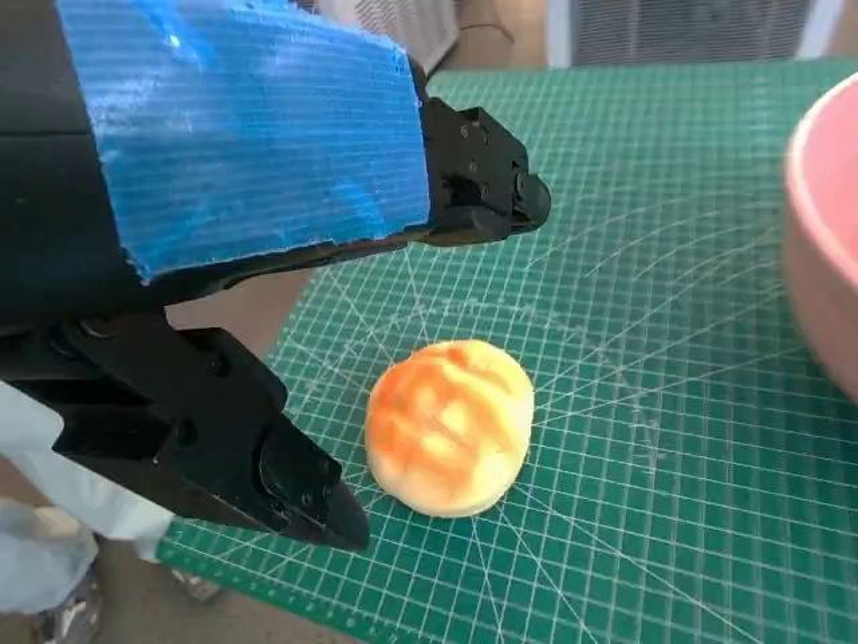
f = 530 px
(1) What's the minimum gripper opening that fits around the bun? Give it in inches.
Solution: 2.8 inches
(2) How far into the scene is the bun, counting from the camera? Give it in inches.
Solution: 8.1 inches
